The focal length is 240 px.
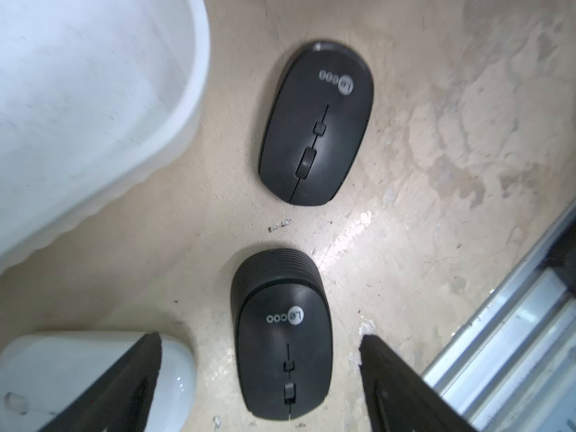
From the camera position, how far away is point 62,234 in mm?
124

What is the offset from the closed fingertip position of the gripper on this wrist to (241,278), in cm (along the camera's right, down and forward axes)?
(-1.7, -1.5, 4.1)

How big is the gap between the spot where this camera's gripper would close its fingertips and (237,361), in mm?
42

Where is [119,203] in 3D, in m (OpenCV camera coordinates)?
(-0.098, -0.007, 0.130)

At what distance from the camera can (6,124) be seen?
11.5 centimetres

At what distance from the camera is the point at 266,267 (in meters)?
0.134

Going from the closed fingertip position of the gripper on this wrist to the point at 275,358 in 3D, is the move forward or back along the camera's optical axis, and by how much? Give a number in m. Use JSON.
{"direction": "forward", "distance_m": 0.031}

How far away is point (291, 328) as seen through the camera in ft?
0.416

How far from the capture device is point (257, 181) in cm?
14.8

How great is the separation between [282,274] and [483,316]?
157mm

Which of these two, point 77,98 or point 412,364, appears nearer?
point 77,98

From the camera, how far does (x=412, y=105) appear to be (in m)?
0.170

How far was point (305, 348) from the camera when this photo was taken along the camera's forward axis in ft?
0.428

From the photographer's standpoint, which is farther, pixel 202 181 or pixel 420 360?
pixel 420 360

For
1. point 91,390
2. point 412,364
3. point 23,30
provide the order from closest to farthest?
1. point 91,390
2. point 23,30
3. point 412,364

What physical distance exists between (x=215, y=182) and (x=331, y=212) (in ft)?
0.249

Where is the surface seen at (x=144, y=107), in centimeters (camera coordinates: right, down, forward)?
(-8.3, -5.9, 13.1)

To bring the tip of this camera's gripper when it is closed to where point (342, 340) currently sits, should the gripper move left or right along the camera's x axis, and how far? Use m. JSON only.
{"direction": "right", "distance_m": 0.045}

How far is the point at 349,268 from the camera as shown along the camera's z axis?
0.164 m

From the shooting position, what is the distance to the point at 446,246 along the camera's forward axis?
0.590ft

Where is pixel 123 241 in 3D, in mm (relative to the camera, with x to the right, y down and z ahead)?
(-96, 14, 132)

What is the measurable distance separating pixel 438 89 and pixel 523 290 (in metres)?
0.149

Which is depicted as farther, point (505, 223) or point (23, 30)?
point (505, 223)

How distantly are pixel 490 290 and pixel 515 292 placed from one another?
2.0 cm

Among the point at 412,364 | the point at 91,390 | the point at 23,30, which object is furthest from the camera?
the point at 412,364

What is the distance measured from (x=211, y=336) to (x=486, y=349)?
0.192m

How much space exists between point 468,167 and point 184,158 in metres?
0.191
